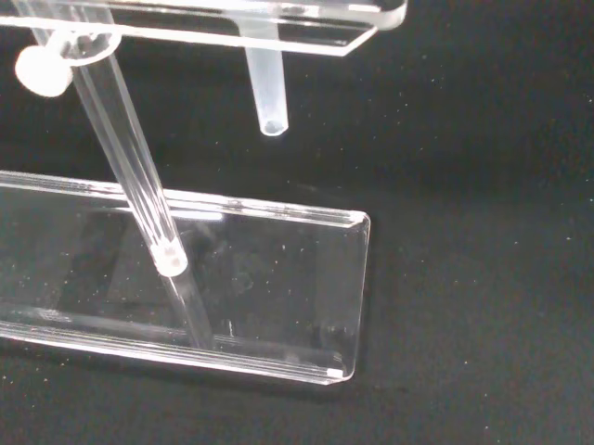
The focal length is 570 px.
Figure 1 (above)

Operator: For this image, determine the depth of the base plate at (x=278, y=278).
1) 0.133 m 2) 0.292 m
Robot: 2) 0.292 m
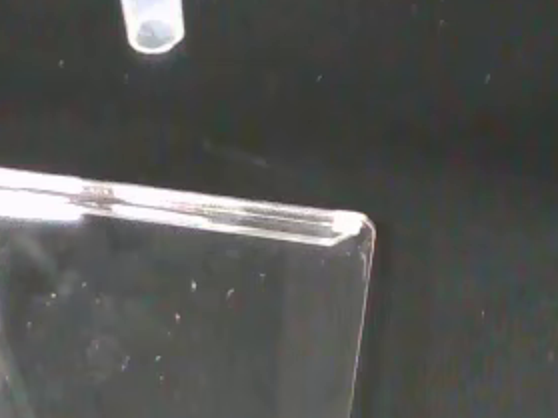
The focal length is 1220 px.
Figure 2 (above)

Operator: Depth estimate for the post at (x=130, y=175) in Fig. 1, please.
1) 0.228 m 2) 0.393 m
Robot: 1) 0.228 m
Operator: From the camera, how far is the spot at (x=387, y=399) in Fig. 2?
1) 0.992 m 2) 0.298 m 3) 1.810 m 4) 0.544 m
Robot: 2) 0.298 m
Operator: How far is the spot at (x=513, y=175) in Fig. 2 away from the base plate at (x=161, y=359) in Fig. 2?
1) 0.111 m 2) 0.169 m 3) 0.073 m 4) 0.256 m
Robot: 1) 0.111 m
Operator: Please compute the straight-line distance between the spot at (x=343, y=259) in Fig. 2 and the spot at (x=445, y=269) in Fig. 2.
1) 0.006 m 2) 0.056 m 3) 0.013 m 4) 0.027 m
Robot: 4) 0.027 m
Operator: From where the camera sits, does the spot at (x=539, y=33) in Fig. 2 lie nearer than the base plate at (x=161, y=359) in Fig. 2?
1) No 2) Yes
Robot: 1) No
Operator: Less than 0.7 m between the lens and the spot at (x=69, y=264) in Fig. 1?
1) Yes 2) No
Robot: 1) Yes
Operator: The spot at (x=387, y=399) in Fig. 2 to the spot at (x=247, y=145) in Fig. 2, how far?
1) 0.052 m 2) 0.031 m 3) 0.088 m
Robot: 3) 0.088 m
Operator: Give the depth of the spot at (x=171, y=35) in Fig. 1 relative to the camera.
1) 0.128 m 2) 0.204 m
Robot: 1) 0.128 m
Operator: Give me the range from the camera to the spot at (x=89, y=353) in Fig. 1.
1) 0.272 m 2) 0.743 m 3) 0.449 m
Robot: 1) 0.272 m
